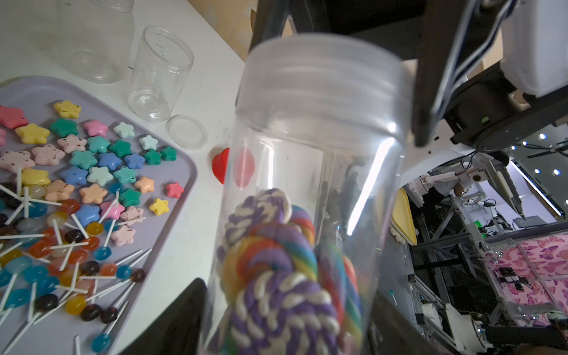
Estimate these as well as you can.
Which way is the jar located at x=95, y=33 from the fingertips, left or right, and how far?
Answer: Left by 0.236 m
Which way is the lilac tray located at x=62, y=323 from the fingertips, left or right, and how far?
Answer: Left by 0.209 m
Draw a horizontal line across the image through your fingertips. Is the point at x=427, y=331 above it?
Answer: No
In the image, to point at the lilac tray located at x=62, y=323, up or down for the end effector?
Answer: Down
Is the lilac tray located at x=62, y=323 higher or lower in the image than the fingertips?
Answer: Lower
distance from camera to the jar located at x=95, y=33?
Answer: 0.249 m
